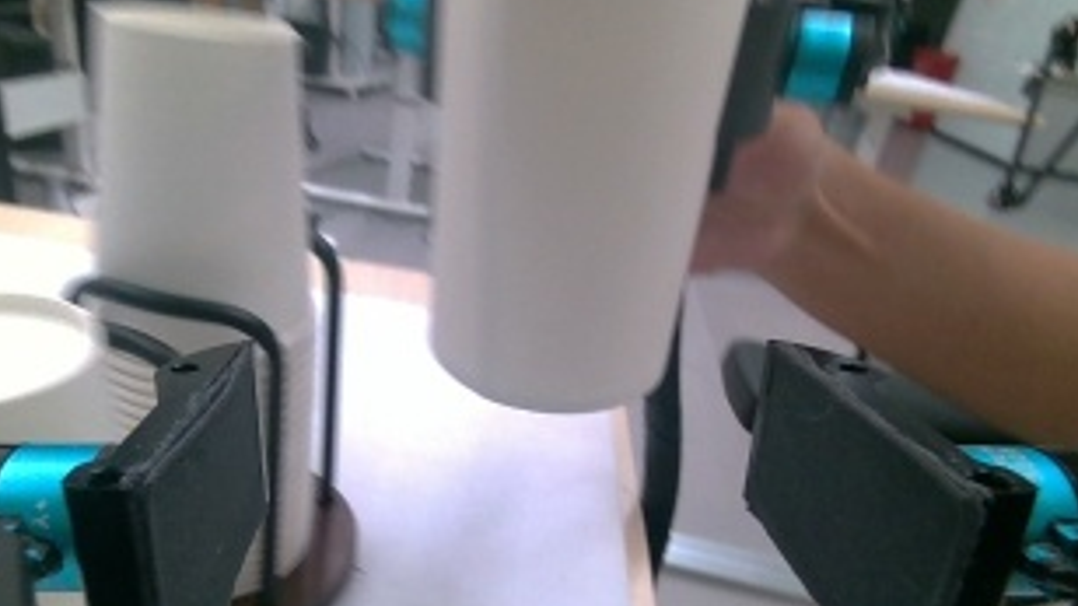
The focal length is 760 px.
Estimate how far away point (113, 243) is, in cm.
21.7
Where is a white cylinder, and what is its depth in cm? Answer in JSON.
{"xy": [586, 47], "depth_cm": 12.3}
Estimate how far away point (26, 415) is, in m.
0.144
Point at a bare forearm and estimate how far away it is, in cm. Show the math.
Location: (1037, 327)
Edges: (959, 400), (1021, 240)
Size in pixels = sqrt((1021 - 959)**2 + (400 - 240)**2) = 172 px
Actual size ~ 6.9 cm
Depth = focal length * actual size / size in pixels = 760 * 6.9 / 172 = 30.5 cm
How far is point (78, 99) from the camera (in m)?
2.438
